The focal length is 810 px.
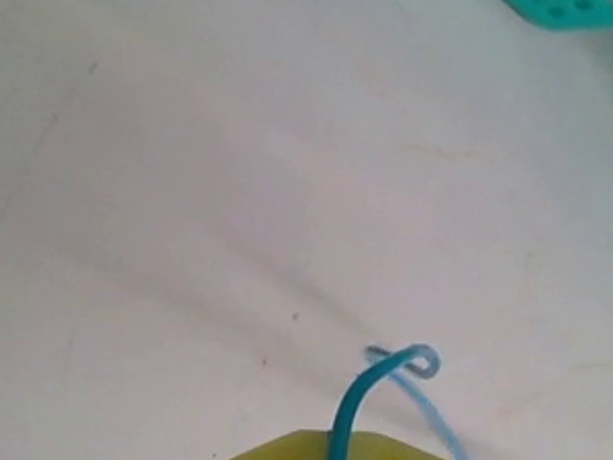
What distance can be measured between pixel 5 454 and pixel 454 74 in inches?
7.35

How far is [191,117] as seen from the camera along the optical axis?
0.740 feet

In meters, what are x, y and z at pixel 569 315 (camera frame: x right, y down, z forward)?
(0.095, 0.031, 0.292)

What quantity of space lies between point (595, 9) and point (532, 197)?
0.070 metres

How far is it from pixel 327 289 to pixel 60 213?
0.081 metres

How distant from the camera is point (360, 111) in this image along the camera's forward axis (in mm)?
257

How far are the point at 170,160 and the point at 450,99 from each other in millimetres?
109

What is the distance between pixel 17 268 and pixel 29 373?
25 mm

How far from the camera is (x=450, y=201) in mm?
271

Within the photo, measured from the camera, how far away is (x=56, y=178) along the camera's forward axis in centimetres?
20.4

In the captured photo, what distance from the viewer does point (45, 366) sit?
0.196 metres

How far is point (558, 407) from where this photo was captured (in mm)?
282

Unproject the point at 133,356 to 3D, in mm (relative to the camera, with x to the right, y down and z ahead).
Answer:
(-44, 32, 207)

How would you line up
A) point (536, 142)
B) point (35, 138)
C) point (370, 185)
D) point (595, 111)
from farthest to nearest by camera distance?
point (595, 111) → point (536, 142) → point (370, 185) → point (35, 138)

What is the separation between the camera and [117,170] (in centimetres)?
21.2

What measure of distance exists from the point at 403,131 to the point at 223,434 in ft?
0.370

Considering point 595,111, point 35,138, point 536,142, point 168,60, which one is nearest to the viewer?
point 35,138

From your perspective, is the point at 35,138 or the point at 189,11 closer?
the point at 35,138

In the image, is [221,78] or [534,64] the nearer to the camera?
[221,78]

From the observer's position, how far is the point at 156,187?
0.713 ft

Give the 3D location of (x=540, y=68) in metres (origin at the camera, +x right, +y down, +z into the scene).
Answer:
(0.091, -0.063, 0.306)

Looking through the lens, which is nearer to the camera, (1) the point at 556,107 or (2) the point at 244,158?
(2) the point at 244,158

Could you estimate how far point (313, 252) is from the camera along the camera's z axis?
24.0 cm
